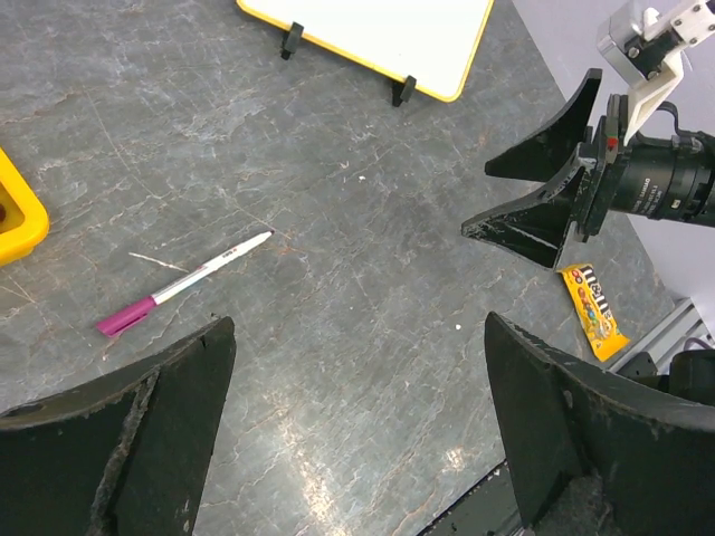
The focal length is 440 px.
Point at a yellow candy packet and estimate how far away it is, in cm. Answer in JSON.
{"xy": [607, 340], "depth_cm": 60.0}
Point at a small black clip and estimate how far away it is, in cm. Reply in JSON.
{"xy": [292, 38], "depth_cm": 48.4}
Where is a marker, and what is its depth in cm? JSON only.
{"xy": [135, 313], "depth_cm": 34.2}
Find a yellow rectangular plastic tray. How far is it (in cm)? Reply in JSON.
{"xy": [24, 214], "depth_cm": 28.2}
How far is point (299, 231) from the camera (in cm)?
44.5
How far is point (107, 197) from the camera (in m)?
0.368
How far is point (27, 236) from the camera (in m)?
0.280
